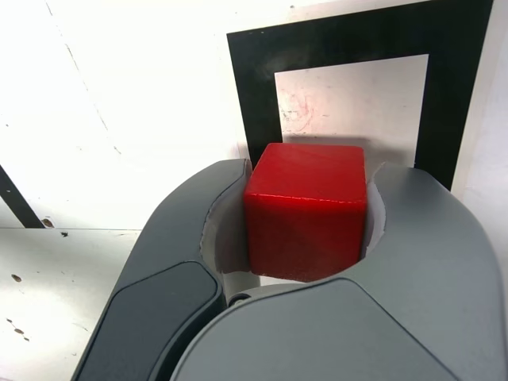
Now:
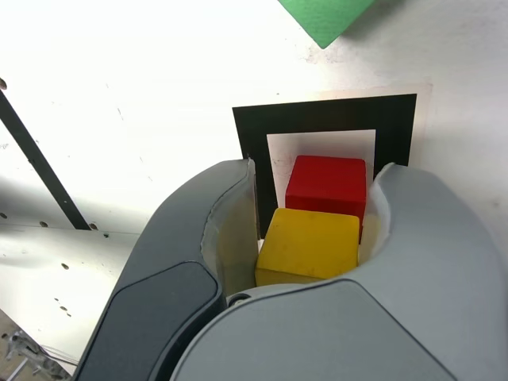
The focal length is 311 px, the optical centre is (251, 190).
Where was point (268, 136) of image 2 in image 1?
[277, 75]
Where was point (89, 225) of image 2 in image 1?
[42, 221]
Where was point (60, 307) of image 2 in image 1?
[15, 330]
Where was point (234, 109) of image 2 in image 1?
[229, 36]
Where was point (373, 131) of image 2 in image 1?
[424, 58]
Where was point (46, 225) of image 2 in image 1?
out of view
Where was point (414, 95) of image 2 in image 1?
out of view
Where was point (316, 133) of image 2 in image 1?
[343, 66]
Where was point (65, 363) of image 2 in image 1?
out of view
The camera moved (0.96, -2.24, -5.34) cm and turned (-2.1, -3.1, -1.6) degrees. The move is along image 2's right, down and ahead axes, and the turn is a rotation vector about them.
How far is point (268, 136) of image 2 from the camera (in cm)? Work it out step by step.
In image 1: (277, 75)
Lens distortion: small
With the camera's turn undone = (277, 75) rotated by (2.1, 3.1, 1.6) degrees = (298, 62)
Disparity in y = 62 − 136 = -74 px
Pixels from centre = 62 − 190 = -128 px
Depth = (focal length × move down − pixels from centre × move ahead) / disparity = (311 × (-2.24) − (-128) × (-5.34)) / (-74) = (-696.64 − 683.52) / (-74) = -1380.16 / (-74) = 18.7 cm
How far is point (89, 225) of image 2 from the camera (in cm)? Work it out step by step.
In image 1: (42, 221)
Lens distortion: small
With the camera's turn undone = (42, 221) rotated by (2.1, 3.1, 1.6) degrees = (65, 203)
Disparity in x = 65 − 89 = -24 px
Pixels from centre = 65 − 251 = -186 px
Depth = (focal length × move right − pixels from centre × move ahead) / disparity = (311 × 0.96 − (-186) × (-5.34)) / (-24) = (298.56 − 993.24) / (-24) = -694.68 / (-24) = 28.9 cm
